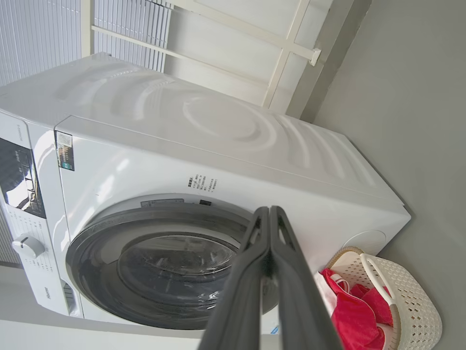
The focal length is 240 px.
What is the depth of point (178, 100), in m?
0.590
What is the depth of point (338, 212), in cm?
49.0
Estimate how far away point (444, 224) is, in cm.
46.3
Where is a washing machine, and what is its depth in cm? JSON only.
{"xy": [140, 162], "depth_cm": 39.8}
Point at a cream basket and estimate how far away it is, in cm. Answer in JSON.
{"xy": [421, 331], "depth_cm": 38.7}
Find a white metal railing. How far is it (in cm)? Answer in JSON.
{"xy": [285, 43], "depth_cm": 112.0}
